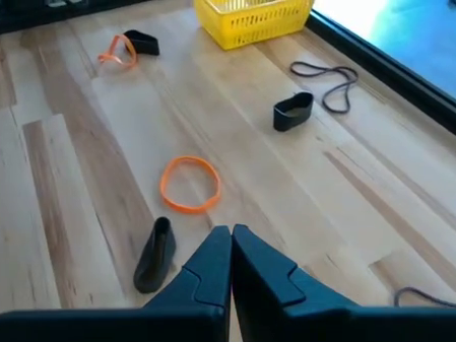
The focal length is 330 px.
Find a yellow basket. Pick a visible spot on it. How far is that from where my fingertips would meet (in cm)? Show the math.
Where the fingertips would meet: at (234, 239), depth ≈ 10.9 cm
Yellow basket: at (242, 21), depth ≈ 41.4 cm
Ahead = object depth − fingertip depth = 41.4 − 10.9 = 30.5 cm
Right of the fingertips ≈ 3.9 cm
Down from the fingertips ≈ -22.2 cm
Total distance = √(ahead² + right² + down²) = √(30.5² + 3.9² + (-22.2)²) = 37.9 cm
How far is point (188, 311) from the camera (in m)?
0.036
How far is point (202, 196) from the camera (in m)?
0.299
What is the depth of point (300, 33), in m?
0.470
